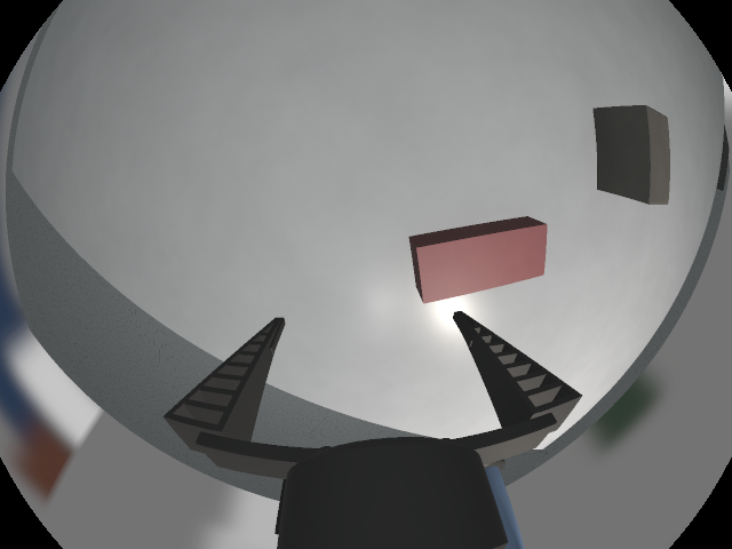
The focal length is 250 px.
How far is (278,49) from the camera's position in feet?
0.370

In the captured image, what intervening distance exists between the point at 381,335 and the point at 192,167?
0.642 ft

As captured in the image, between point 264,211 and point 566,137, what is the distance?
0.237 meters

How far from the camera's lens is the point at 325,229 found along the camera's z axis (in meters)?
0.165

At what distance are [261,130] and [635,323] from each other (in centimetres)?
50.9

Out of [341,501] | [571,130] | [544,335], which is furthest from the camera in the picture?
[544,335]

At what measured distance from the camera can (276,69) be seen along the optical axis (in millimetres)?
119

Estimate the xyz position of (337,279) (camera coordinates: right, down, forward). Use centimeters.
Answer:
(-2.0, 0.4, 18.1)

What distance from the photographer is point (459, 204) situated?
16.0 cm

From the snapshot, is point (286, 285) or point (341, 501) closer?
point (341, 501)

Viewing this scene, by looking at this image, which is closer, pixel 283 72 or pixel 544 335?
pixel 283 72

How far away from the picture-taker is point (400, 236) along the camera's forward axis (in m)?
0.169

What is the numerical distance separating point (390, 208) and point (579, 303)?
0.729ft

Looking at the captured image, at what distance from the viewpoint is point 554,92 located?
0.121m

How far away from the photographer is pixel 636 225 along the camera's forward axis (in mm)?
163

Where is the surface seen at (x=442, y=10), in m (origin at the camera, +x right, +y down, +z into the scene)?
(0.052, -0.180, 0.101)

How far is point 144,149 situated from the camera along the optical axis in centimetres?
13.0
